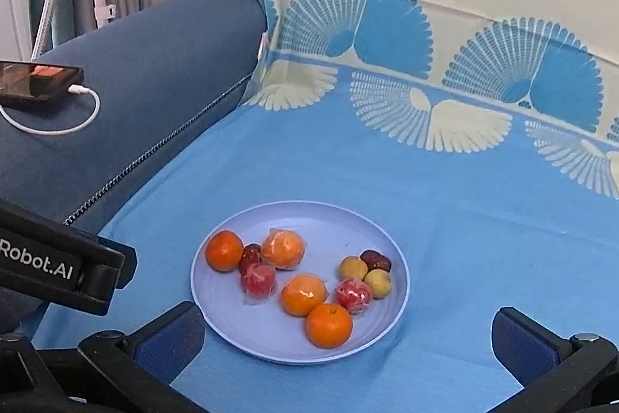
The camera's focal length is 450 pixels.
When sorting by increasing size, is it an error if the orange at (327,321) comes later than the plate at (334,233)?
A) yes
B) no
Answer: A
If you moved each item into the custom-cut foam slot meant for the other, which would drop in easily, the plate at (334,233) or the orange at (327,321)?
A) the plate
B) the orange
Answer: B
